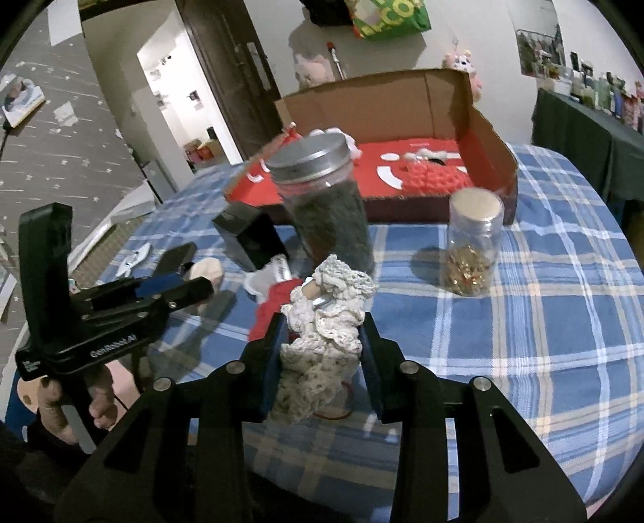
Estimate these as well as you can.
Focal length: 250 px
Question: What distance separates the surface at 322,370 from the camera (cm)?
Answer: 9.7 centimeters.

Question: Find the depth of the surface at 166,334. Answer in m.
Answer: 0.247 meters.

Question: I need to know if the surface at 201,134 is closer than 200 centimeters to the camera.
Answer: No.

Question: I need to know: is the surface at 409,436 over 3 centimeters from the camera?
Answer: Yes.

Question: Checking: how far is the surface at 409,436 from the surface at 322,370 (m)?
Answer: 0.054 meters.

